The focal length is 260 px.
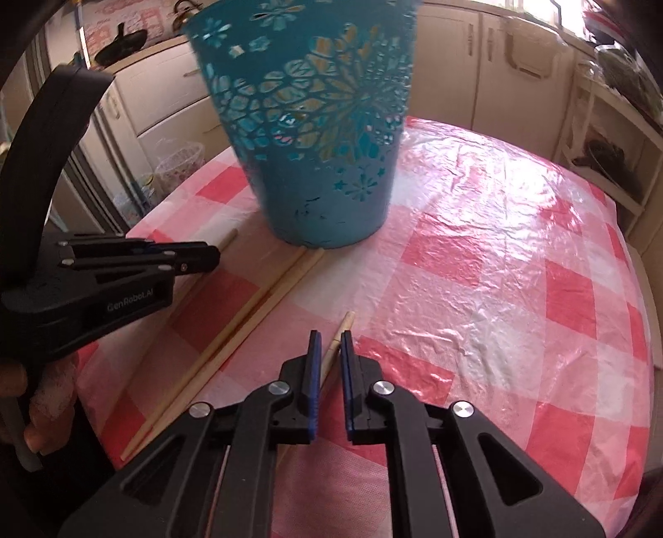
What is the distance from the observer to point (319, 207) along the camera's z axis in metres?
0.141

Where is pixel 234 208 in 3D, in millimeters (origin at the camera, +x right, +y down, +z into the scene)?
(-88, -62, 211)

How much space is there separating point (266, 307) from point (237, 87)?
119 mm

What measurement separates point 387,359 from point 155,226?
0.801ft

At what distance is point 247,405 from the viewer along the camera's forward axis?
68mm

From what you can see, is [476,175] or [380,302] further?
[476,175]

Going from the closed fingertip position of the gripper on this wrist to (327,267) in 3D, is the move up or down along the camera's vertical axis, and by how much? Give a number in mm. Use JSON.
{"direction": "up", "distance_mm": 43}

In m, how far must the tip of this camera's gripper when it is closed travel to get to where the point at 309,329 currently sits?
0.018

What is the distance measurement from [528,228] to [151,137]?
124.7 centimetres

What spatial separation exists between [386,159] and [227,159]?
22.3 cm

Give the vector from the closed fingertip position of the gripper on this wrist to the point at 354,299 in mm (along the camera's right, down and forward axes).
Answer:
(12, -24, 17)

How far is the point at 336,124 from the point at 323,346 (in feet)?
0.360

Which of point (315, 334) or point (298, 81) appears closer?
point (298, 81)

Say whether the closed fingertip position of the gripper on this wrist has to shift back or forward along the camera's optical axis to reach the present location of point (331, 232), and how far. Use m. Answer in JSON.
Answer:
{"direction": "forward", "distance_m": 0.029}

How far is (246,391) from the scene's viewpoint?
11.7 cm

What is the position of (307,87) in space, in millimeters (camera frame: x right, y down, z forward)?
(-10, -77, 82)

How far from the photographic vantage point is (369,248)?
0.169m

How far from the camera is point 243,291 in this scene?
0.512 feet

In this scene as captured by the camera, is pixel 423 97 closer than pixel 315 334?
No

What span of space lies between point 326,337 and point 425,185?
16.2 cm

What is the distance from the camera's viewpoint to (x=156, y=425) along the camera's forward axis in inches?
4.00

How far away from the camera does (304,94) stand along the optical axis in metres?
0.084

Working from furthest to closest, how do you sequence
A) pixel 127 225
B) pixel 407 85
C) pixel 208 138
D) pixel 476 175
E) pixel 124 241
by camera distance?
pixel 208 138 → pixel 127 225 → pixel 476 175 → pixel 124 241 → pixel 407 85

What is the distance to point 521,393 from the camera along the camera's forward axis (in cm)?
9.7

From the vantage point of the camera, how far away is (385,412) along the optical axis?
0.236 feet

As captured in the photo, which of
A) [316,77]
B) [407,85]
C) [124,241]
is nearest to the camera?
[316,77]

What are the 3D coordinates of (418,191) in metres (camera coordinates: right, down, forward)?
(0.075, -0.074, 0.202)
